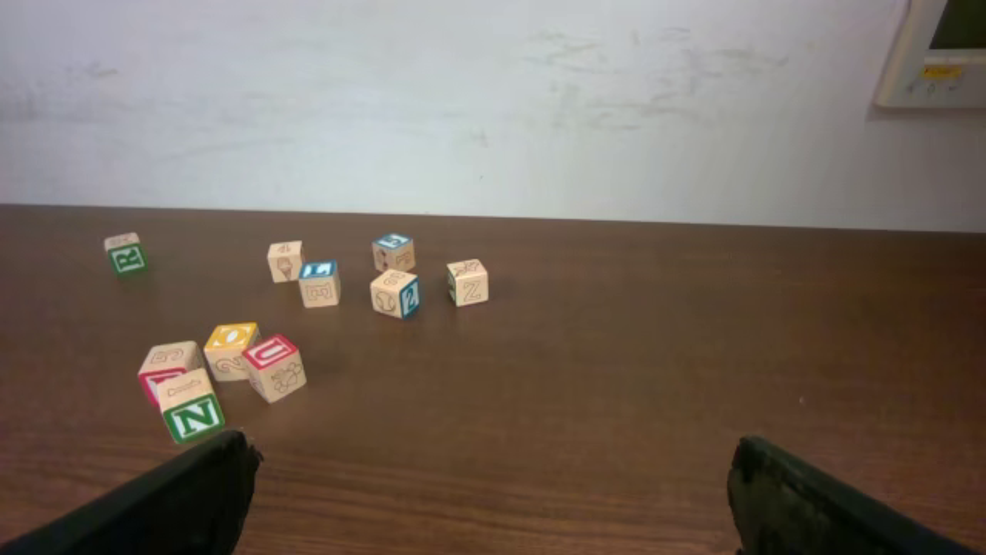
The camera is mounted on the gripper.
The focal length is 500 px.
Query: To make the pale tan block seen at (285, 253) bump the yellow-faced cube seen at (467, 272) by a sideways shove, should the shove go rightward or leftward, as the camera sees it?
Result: Rightward.
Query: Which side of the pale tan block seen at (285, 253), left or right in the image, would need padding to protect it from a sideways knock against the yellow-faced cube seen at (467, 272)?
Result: Right.
